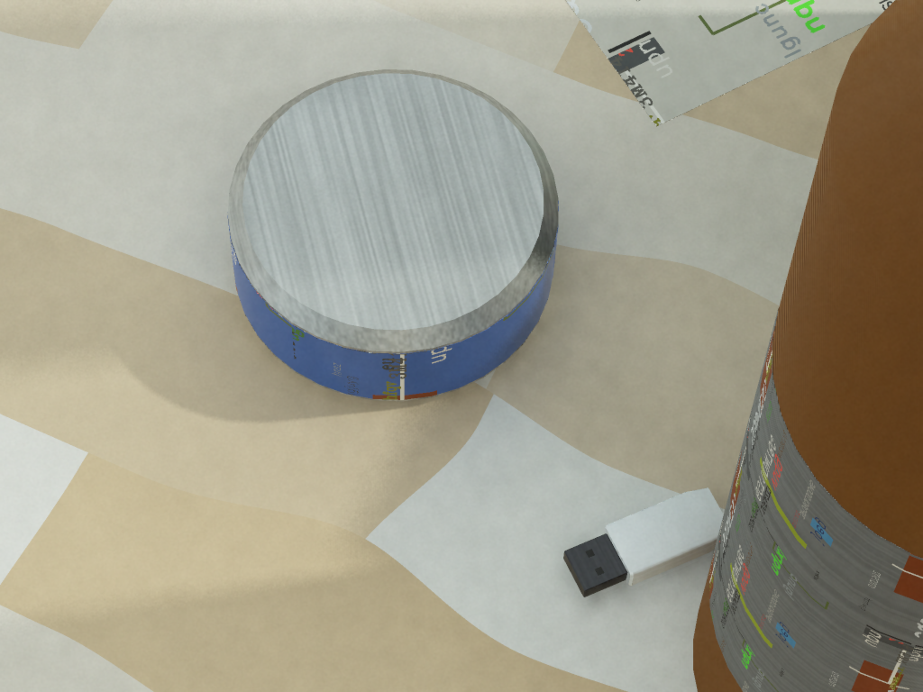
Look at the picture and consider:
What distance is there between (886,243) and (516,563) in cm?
24.6

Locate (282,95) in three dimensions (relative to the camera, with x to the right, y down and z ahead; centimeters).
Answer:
(-5.0, -6.9, 71.5)

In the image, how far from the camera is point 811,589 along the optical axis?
0.52m

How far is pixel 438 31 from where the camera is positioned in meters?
0.73

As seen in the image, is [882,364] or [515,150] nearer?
[882,364]

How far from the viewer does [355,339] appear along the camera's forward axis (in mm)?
642

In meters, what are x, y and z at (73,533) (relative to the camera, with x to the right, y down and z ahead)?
(-0.098, 0.047, 0.651)

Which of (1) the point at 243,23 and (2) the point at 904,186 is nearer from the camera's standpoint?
(2) the point at 904,186

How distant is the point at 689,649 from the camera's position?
64.0cm

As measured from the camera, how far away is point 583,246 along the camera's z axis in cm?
69.4

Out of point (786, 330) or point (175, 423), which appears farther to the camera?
point (175, 423)

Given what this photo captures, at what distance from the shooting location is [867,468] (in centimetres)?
47.0

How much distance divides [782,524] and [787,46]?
0.24 metres

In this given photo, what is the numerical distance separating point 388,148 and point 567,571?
118 millimetres

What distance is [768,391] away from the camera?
507 mm

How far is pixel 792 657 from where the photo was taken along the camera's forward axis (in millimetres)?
553

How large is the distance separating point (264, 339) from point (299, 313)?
0.094 feet
